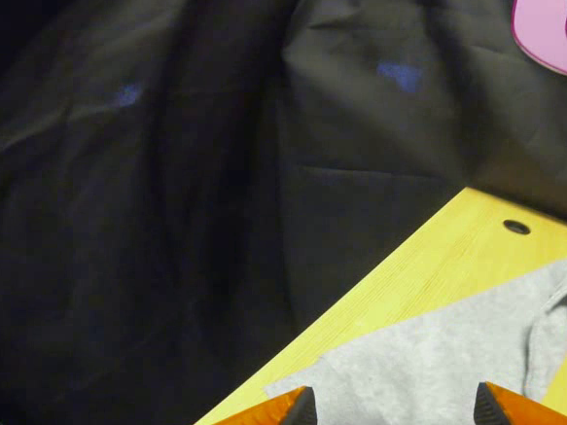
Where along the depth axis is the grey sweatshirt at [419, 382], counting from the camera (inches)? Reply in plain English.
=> The grey sweatshirt at [419, 382] is at a depth of 7.1 in.
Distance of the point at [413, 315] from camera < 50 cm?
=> Yes
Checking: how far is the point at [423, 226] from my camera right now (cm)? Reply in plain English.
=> The depth of the point at [423, 226] is 41.7 cm.
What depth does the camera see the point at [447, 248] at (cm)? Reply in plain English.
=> In this image, the depth of the point at [447, 248] is roughly 35.6 cm.
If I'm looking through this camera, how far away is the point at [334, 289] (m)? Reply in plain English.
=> Relative to the camera, the point at [334, 289] sits at a depth of 0.754 m.
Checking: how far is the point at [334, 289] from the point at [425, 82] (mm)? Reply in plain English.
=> The point at [425, 82] lies at a distance from the point at [334, 289] of about 585 mm.
